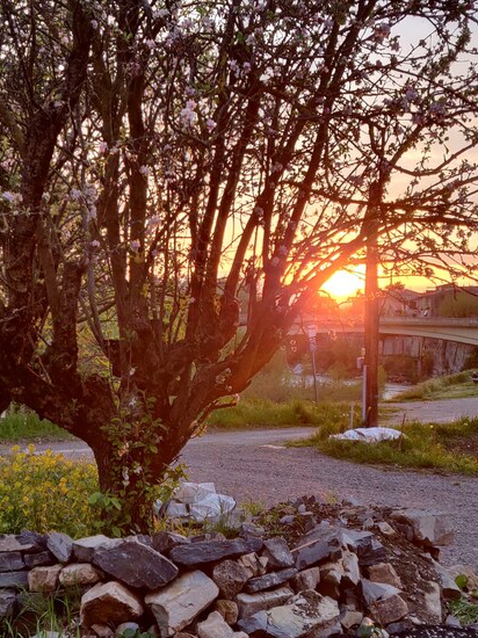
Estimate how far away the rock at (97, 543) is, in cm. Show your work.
Edge pixels: (72, 551), (119, 539)
Physical span ≈ 26.6 cm
Apparent span = √((119 - 72)² + (551 - 539)²) = 49 px
Focal length ≈ 810 px
Distance = focal length · physical span / apparent span = 810 · 26.6 / 49 = 439.7 cm
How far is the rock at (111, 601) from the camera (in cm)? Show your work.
Edge pixels: (79, 607), (143, 607)
Physical span ≈ 32.9 cm
Apparent span = 143 - 79 = 64 px
Distance = focal length · physical span / apparent span = 810 · 32.9 / 64 = 416.4 cm
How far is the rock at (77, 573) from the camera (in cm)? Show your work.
Edge pixels: (58, 579), (101, 574)
Physical span ≈ 23.0 cm
Apparent span = √((101 - 58)² + (579 - 574)²) = 43 px
Distance = focal length · physical span / apparent span = 810 · 23.0 / 43 = 433.3 cm
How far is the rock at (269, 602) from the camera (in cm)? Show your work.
Edge pixels: (237, 603), (294, 594)
Physical span ≈ 31.1 cm
Apparent span = √((294 - 237)² + (603 - 594)²) = 58 px
Distance = focal length · physical span / apparent span = 810 · 31.1 / 58 = 434.3 cm
